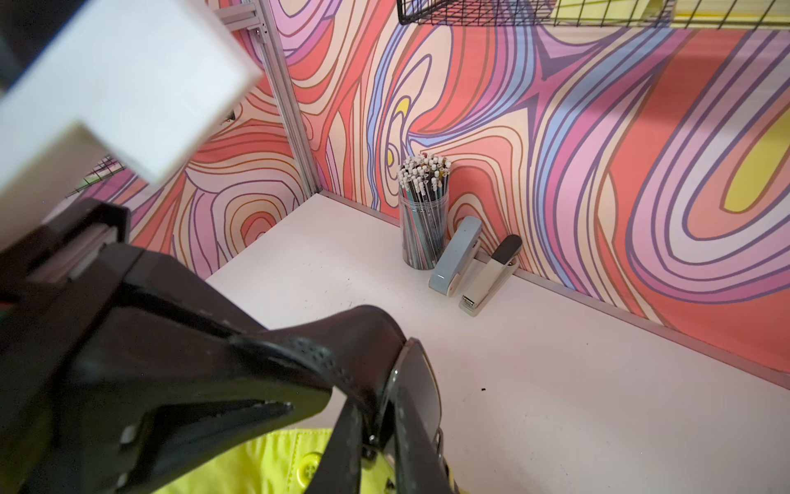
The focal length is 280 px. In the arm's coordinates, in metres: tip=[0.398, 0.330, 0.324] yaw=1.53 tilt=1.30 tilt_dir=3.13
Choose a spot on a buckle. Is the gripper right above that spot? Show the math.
Buckle: pixel (421, 385)
Spot straight below the gripper: (383, 403)
Gap right in the image ≈ 0.014 m
Gap up in the image ≈ 0.015 m
Image right, in the arm's axes = (cos(yaw), sin(yaw)) = (cos(1.53), sin(1.53)) = (0.041, 0.999)
Image up, in the arm's axes = (-sin(yaw), cos(yaw)) = (-0.999, 0.041)
Move = gap right × image right + gap up × image up = 0.014 × (0.041, 0.999) + 0.015 × (-0.999, 0.041) = (-0.014, 0.015) m
Goal = tip + move = (0.398, 0.330) + (-0.014, 0.015) = (0.384, 0.345) m
Distance to move = √((-0.014)² + 0.015²) = 0.021 m
Lined up (within 0.02 m)? 0.021 ≥ 0.02, so no
